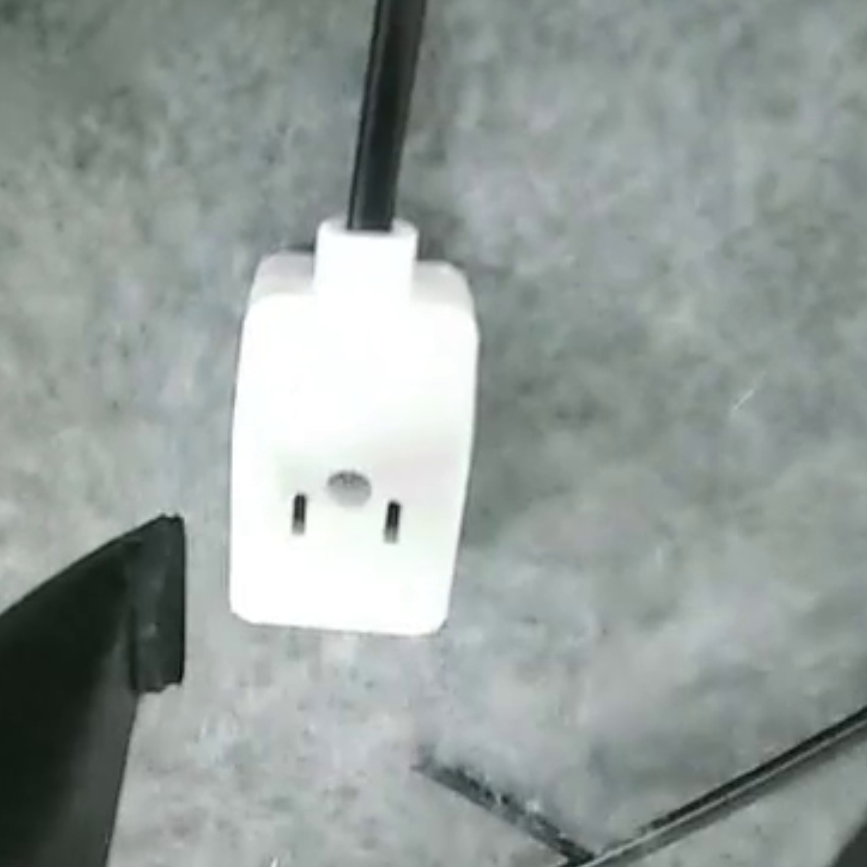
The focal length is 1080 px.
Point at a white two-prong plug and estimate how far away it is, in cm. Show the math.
Position in the image: (360, 341)
Edges: (236, 420), (472, 433)
Apparent span = sqrt((472 - 236)^2 + (433 - 420)^2) = 236 px
Actual span ≈ 3.0 cm
Distance = focal length * actual span / apparent span = 1080 * 3.0 / 236 = 13.7 cm
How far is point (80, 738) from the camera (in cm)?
9.4
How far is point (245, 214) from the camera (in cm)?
13.8
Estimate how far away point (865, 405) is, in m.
0.148
